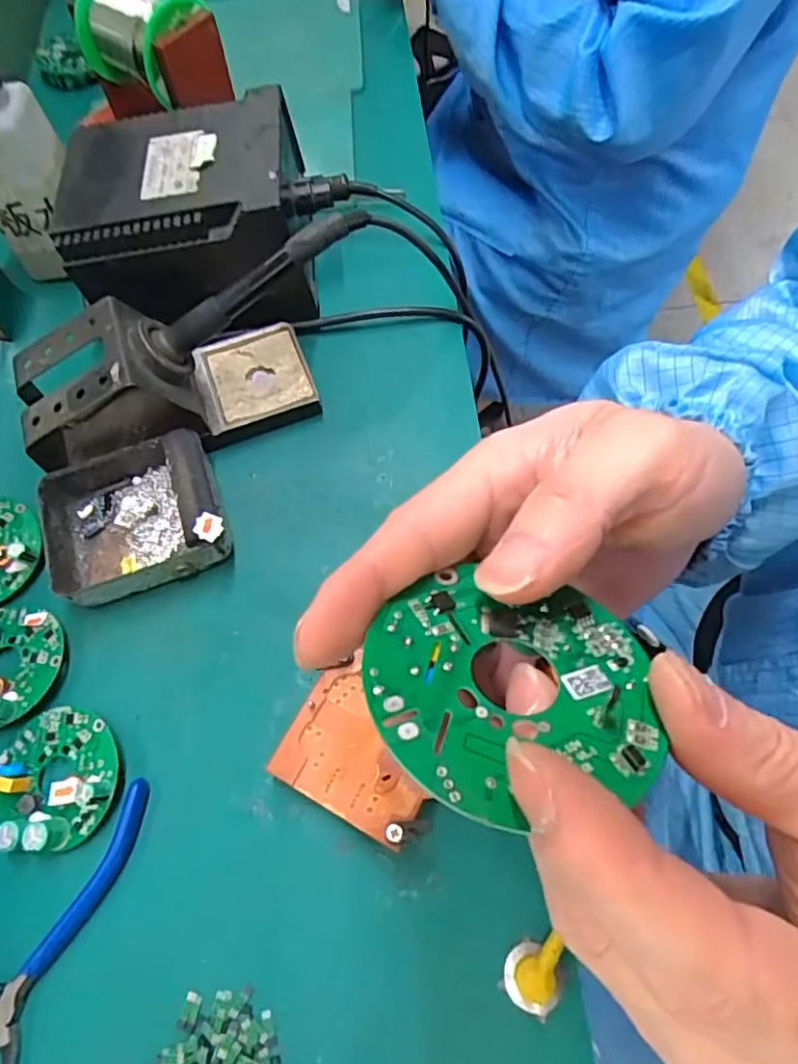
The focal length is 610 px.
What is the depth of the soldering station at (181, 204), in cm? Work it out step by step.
Edge pixels: (50, 222), (305, 222)
Physical span: about 16.7 cm
Span in the image = 305 - 50 = 255 px
Depth = focal length * physical span / span in the image = 610 * 16.7 / 255 = 39.9 cm
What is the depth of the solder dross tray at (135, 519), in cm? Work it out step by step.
Edge pixels: (44, 549), (219, 492)
Physical span: about 10.3 cm
Span in the image = sqrt((219 - 44)^2 + (549 - 492)^2) = 184 px
Depth = focal length * physical span / span in the image = 610 * 10.3 / 184 = 34.1 cm
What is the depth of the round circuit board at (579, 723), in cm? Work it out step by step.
Edge pixels: (365, 696), (651, 696)
Physical span: about 6.2 cm
Span in the image = 651 - 365 = 286 px
Depth = focal length * physical span / span in the image = 610 * 6.2 / 286 = 13.2 cm
